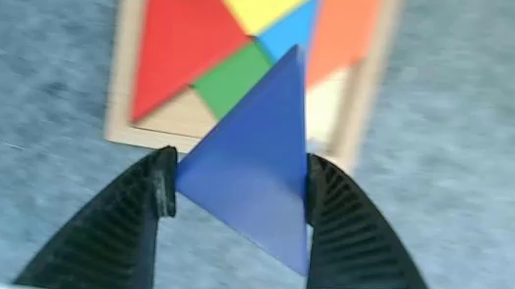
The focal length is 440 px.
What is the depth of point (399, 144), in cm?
22.2
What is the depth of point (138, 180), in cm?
10.7
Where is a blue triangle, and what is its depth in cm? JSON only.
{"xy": [292, 30], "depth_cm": 19.9}
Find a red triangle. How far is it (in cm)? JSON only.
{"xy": [193, 32], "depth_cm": 20.0}
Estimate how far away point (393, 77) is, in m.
0.21
